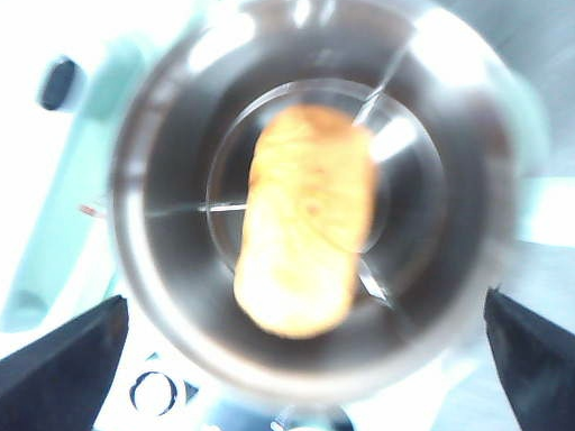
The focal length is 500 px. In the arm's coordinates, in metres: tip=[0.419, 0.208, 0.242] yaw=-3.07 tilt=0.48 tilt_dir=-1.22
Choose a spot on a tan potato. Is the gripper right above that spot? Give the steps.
Tan potato: at (304, 218)
Going straight down, the gripper lands at: (334, 283)
Error right in the image: about -0.011 m
Error up in the image: about 0.025 m
Image right, in the arm's axes = (cos(yaw), sin(yaw)) = (cos(-3.07), sin(-3.07)) = (-0.997, -0.072)
Image up, in the arm's axes = (-sin(yaw), cos(yaw)) = (0.072, -0.997)
Move = error right * image right + error up * image up = -0.011 * (-0.997, -0.072) + 0.025 * (0.072, -0.997) = (0.013, -0.024) m
New position = tip + move = (0.419, 0.208) + (0.013, -0.024) = (0.432, 0.184) m
Distance to move = sqrt(0.013^2 + (-0.024)^2) = 0.027 m
Lined up (within 0.02 m)? 0.027 >= 0.02, so no
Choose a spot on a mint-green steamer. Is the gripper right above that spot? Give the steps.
Mint-green steamer: at (162, 201)
Going straight down, the gripper lands at: (334, 283)
Error right in the image: about -0.071 m
Error up in the image: about 0.032 m
Image right, in the arm's axes = (cos(yaw), sin(yaw)) = (cos(-3.07), sin(-3.07)) = (-0.997, -0.072)
Image up, in the arm's axes = (-sin(yaw), cos(yaw)) = (0.072, -0.997)
Move = error right * image right + error up * image up = -0.071 * (-0.997, -0.072) + 0.032 * (0.072, -0.997) = (0.073, -0.027) m
New position = tip + move = (0.419, 0.208) + (0.073, -0.027) = (0.492, 0.181) m
Distance to move = sqrt(0.073^2 + (-0.027)^2) = 0.078 m
Lined up (within 0.02 m)? 0.078 >= 0.02, so no
